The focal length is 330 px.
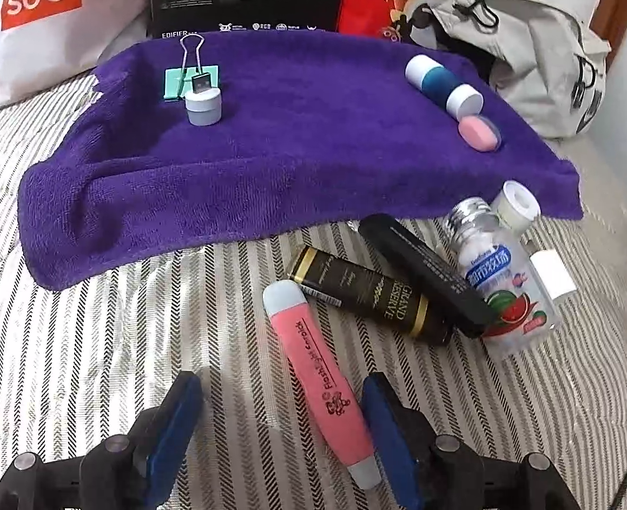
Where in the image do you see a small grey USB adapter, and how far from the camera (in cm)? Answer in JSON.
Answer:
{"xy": [204, 104], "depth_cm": 18.6}

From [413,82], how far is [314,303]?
256 mm

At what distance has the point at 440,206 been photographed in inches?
7.05

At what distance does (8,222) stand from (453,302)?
0.255 m

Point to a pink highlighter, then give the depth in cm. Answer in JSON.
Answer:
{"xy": [318, 378], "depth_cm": 11.7}

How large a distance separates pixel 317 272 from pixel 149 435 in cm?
9.4

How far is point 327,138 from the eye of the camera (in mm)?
209

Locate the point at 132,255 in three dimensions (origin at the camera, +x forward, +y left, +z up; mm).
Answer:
(140, 85, 1)

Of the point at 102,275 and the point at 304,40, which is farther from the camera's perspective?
the point at 304,40

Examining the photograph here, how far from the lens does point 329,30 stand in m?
0.331

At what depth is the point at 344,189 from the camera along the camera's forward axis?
154 mm

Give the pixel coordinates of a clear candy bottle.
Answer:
(497,274)

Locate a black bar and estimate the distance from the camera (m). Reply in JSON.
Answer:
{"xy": [422, 269], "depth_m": 0.144}

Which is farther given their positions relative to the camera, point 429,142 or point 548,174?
point 429,142

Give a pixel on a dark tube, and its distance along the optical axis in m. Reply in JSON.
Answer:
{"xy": [368, 296], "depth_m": 0.140}

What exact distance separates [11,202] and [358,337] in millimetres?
234

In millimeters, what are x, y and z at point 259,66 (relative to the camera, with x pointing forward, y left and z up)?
(261, 43, 170)

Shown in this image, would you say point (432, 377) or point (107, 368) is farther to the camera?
point (432, 377)

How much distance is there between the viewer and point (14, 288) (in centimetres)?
12.0

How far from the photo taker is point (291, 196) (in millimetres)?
148

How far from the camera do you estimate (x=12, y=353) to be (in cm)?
10.2

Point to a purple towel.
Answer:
(286, 149)

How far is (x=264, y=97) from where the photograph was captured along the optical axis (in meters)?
0.231
